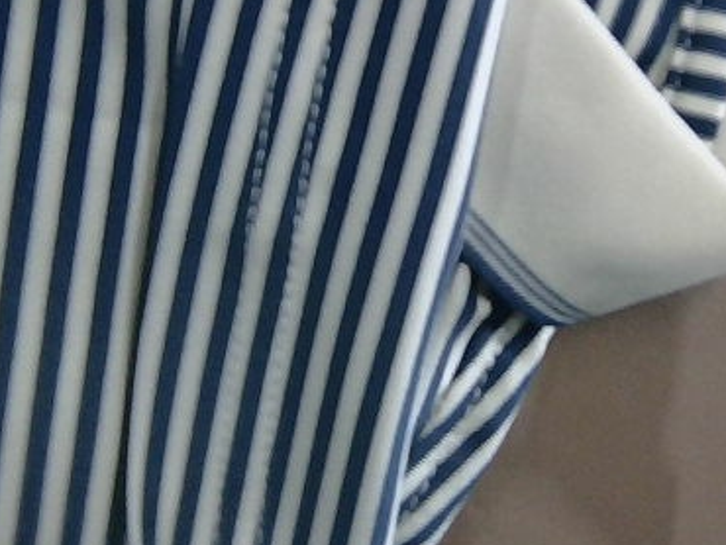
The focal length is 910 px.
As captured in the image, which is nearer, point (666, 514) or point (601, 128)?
point (601, 128)

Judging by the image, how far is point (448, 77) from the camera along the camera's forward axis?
127 mm

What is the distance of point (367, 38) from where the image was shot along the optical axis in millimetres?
127

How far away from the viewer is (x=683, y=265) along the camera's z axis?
0.141 meters

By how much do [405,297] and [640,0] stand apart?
6.2 cm

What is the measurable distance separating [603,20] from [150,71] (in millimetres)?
70

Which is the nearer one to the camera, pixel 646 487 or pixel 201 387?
pixel 201 387

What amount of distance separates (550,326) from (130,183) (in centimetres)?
7.1

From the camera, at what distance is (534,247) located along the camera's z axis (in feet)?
0.462

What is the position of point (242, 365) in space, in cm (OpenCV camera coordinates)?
(-1.8, 1.4, 13.7)

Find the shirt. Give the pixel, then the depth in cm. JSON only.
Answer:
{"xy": [120, 136], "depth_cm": 13.3}

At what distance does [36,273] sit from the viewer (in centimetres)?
13.4

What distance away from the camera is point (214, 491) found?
141 mm

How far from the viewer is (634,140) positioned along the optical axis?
0.449 feet

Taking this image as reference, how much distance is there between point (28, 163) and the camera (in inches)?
5.17

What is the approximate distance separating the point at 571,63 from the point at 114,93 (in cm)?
6.8

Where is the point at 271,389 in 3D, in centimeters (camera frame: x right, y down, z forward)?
(-1.3, 1.7, 13.7)

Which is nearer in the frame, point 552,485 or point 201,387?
point 201,387
